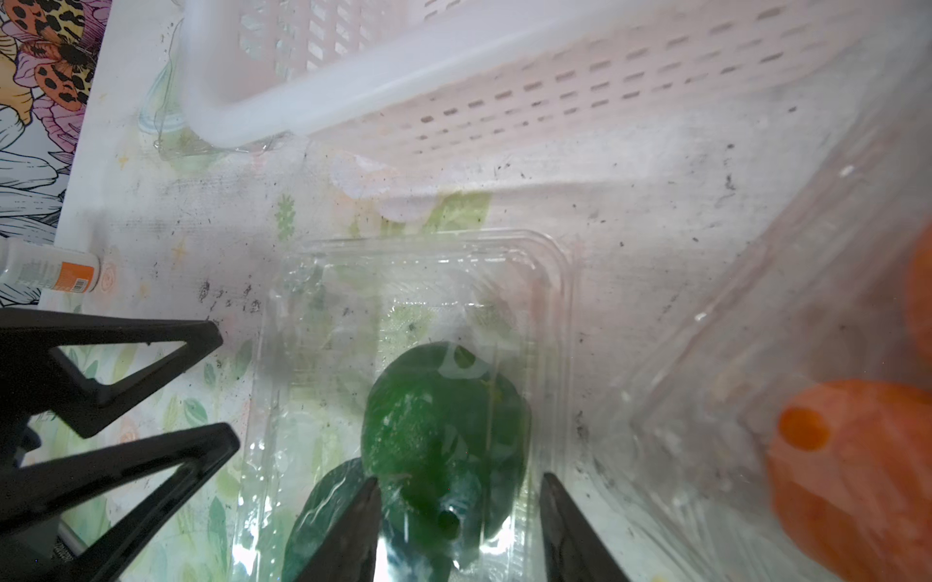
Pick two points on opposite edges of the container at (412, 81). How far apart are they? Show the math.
Physical span ≈ 24.0 cm
Edges: (184, 83), (779, 83)
Span in pixels = 779 - 184 = 595 px
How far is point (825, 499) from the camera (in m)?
0.086
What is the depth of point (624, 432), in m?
0.142
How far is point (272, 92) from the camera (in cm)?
10.9
